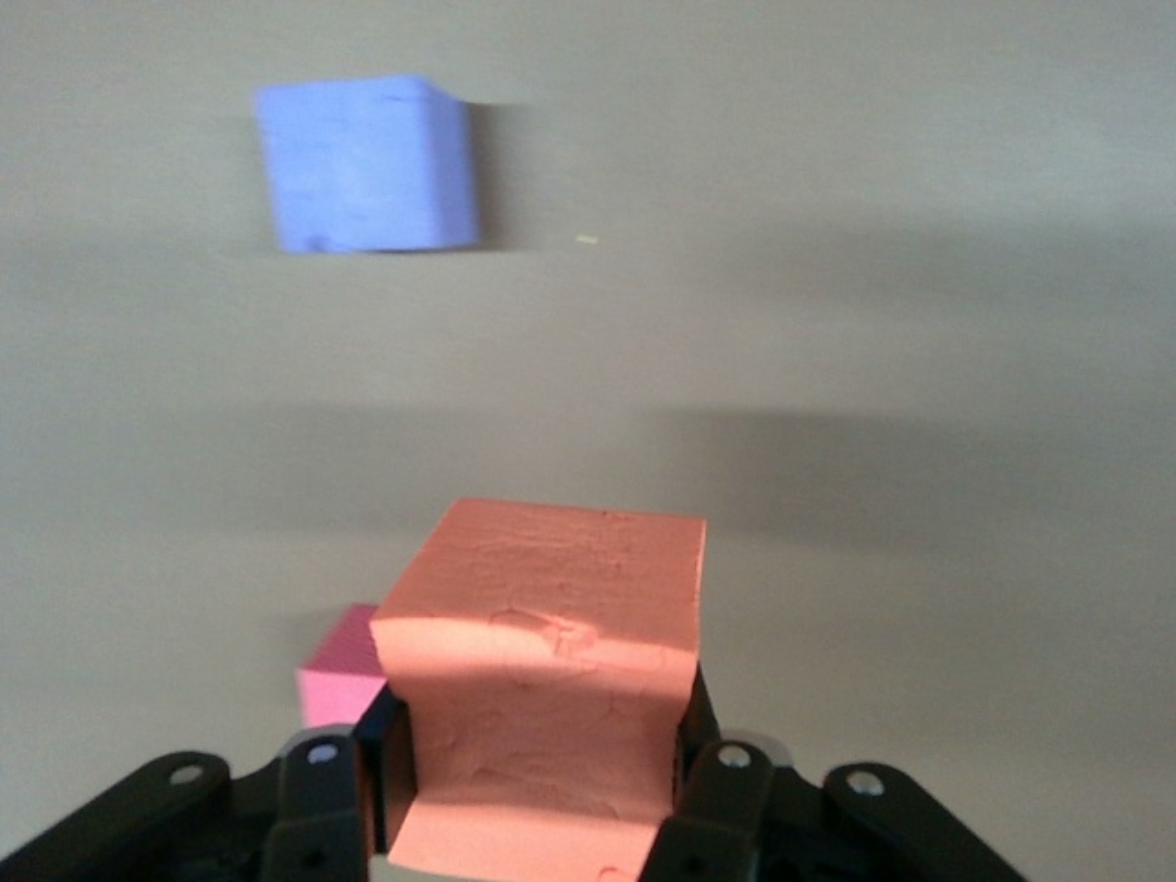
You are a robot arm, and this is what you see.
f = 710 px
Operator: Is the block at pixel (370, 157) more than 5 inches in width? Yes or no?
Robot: No.
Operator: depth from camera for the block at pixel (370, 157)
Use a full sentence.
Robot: The depth of the block at pixel (370, 157) is 25.5 centimetres.
